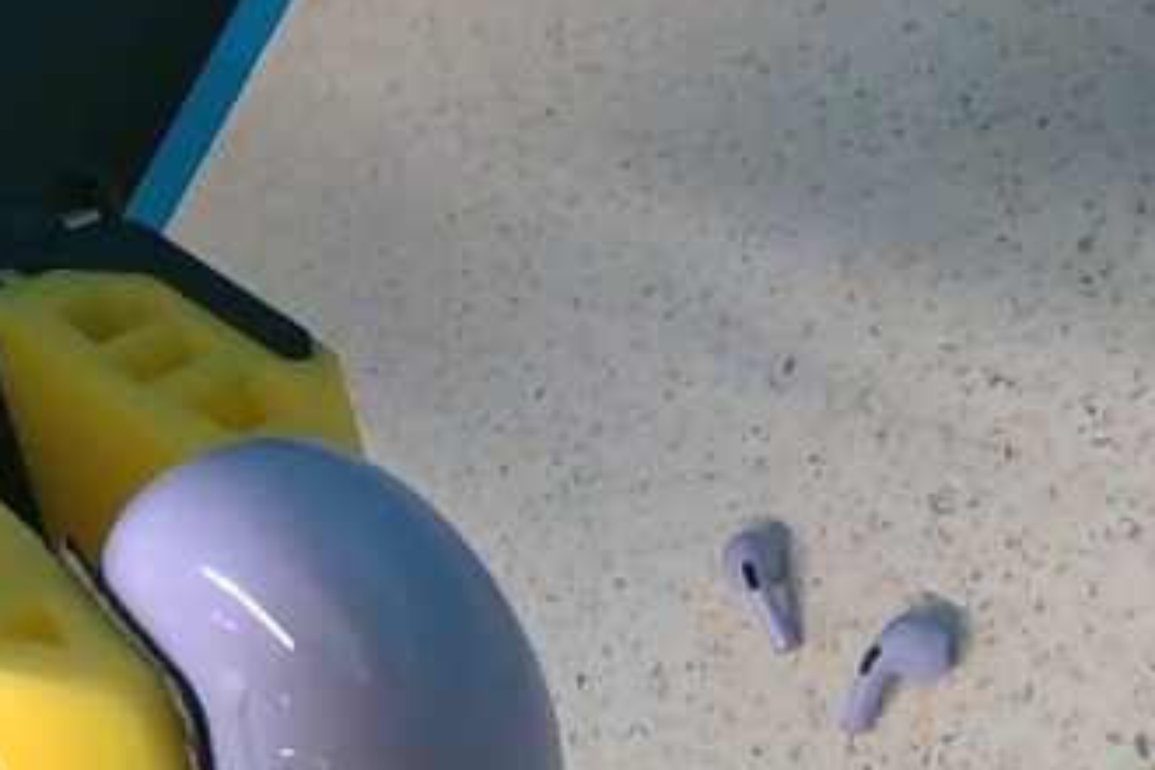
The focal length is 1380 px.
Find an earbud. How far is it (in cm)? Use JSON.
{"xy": [915, 649], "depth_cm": 30.9}
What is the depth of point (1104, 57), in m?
0.35
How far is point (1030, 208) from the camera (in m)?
0.35
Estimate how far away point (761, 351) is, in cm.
38.8
